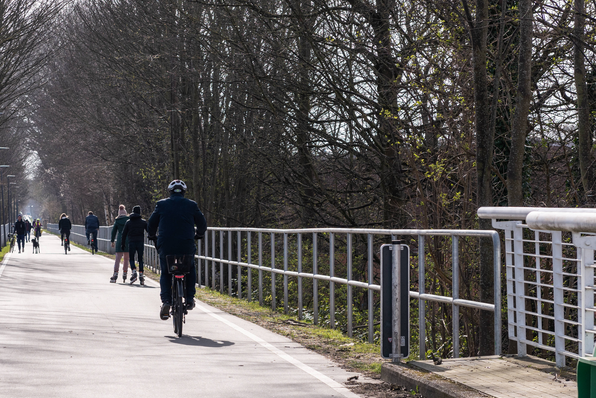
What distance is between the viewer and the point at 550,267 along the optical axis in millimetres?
12524

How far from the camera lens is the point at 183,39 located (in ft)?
117

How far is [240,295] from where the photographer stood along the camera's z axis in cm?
2367

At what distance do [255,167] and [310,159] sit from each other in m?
9.91

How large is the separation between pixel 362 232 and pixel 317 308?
2902 millimetres

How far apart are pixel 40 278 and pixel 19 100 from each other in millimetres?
31011

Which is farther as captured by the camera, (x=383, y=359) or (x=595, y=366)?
(x=383, y=359)

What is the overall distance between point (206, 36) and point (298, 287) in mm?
13110

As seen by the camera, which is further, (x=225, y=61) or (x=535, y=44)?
(x=225, y=61)

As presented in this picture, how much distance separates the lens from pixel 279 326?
55.7 ft

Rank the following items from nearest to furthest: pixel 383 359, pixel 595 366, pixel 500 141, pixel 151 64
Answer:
1. pixel 595 366
2. pixel 383 359
3. pixel 500 141
4. pixel 151 64

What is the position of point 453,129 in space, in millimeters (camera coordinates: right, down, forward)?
(2086, -940, 17321)

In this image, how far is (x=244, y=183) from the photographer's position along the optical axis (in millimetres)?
39124

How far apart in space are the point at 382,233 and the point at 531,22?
2887 mm

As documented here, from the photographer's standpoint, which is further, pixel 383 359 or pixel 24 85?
pixel 24 85

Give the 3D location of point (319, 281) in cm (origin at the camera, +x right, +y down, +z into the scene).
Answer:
(30, 118, 1811)

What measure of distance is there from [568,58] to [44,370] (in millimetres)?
8214

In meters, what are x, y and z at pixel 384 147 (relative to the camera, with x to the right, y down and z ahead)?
(1.52, -0.91, 22.58)

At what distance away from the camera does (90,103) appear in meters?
55.8

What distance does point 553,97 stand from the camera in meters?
17.1

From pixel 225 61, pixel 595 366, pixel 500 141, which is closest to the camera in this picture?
pixel 595 366

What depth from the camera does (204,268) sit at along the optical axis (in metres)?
29.7

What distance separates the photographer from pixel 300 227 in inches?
1125
